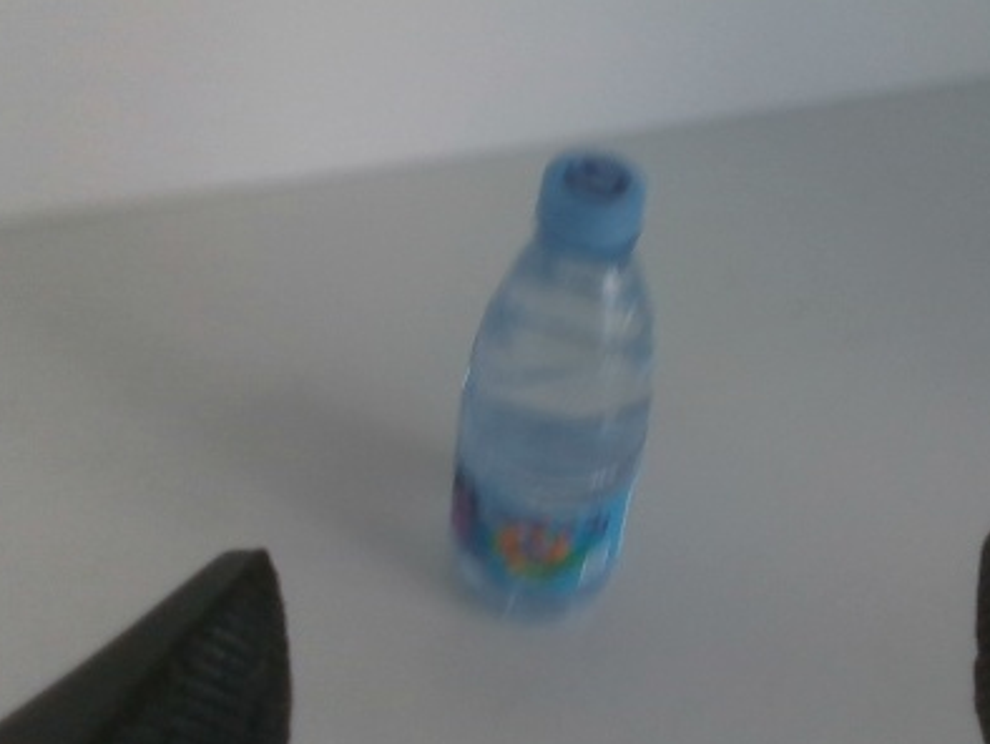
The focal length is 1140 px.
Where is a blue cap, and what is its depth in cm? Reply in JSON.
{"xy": [591, 194], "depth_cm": 31.9}
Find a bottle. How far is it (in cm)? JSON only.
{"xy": [559, 496], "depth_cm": 37.1}
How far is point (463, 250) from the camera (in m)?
0.574
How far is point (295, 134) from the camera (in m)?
0.578
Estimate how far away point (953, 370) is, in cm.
55.5
